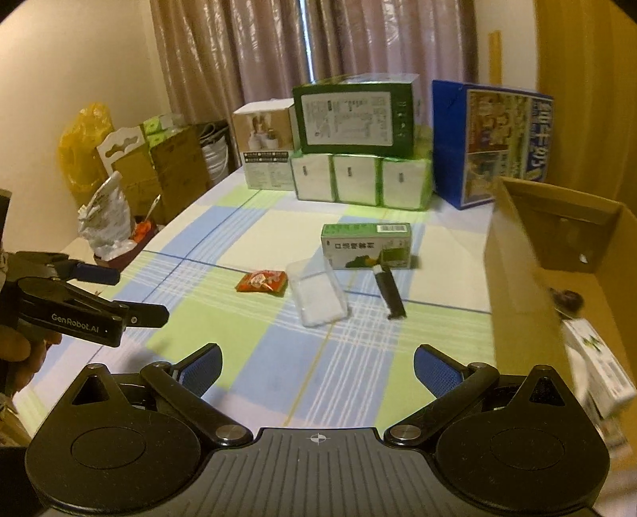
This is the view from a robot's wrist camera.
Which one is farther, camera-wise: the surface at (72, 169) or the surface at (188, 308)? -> the surface at (72, 169)
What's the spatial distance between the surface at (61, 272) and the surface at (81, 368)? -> 206 mm
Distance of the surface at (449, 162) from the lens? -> 472 mm
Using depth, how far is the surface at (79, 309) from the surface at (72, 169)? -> 1615 mm
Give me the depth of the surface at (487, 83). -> 885 mm
